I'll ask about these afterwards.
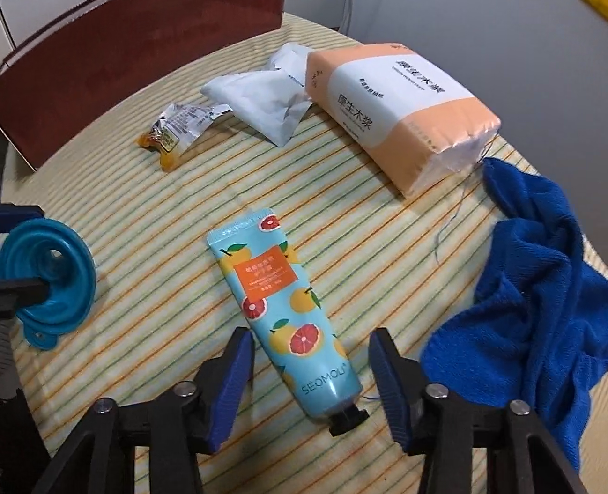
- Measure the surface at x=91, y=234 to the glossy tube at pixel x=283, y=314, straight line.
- Best guess: 5.2 inches.
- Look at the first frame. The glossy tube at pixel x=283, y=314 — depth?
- Around 4.6 inches.
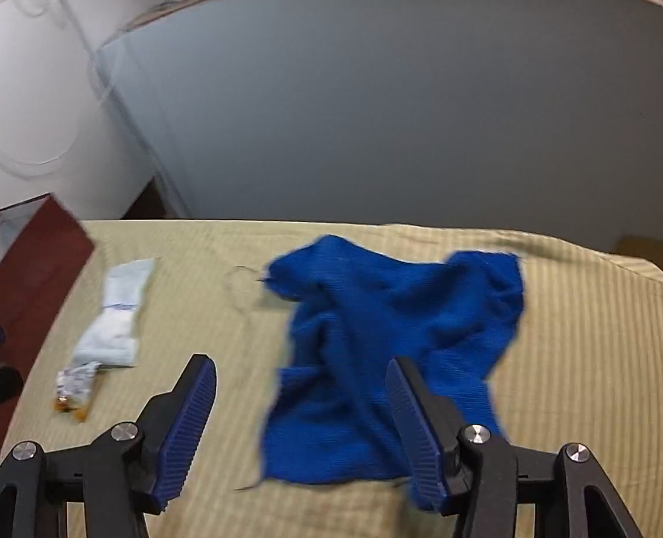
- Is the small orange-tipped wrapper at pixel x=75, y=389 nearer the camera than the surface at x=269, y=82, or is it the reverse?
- The small orange-tipped wrapper at pixel x=75, y=389 is nearer the lens.
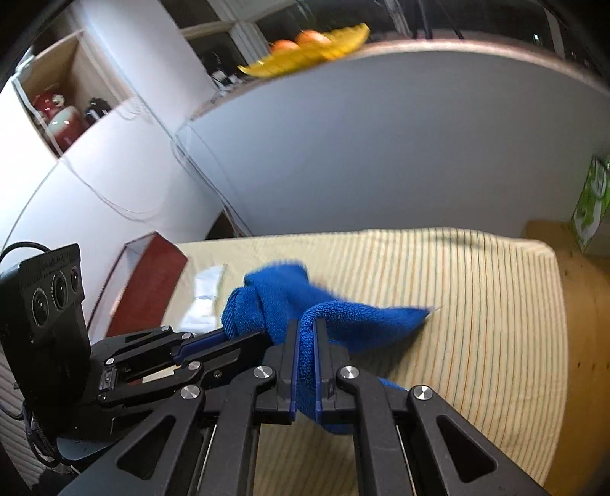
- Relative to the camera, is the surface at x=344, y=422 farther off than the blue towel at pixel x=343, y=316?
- No.
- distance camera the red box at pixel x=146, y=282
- Its depth is about 14.5 inches.
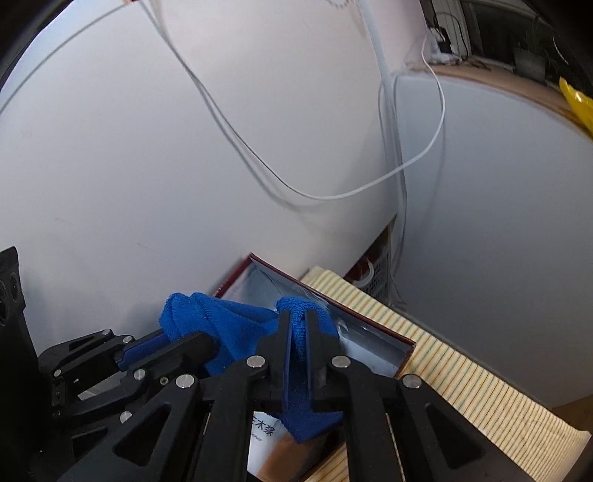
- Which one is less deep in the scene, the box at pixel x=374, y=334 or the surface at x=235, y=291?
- The nearer one is the box at pixel x=374, y=334.
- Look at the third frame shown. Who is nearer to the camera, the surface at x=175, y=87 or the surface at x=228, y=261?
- The surface at x=228, y=261 is nearer.
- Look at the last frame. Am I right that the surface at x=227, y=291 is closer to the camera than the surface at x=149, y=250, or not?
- No.
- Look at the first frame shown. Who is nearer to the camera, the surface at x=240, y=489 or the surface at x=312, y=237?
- Going with the surface at x=240, y=489.
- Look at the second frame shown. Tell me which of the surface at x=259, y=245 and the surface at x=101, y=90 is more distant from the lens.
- The surface at x=101, y=90 is more distant.
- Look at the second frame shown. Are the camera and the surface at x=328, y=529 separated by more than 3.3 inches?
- Yes.
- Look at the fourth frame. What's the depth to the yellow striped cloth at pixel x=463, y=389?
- 6.3 inches, roughly.
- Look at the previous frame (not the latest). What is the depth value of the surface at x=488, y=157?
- That's 13.8 inches.
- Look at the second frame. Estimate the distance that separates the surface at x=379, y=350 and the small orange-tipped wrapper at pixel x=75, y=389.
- It's about 10.2 inches.
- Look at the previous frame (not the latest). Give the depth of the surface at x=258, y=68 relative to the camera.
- Close to 13.8 inches.
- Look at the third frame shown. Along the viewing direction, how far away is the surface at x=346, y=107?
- I'd say 15.3 inches.
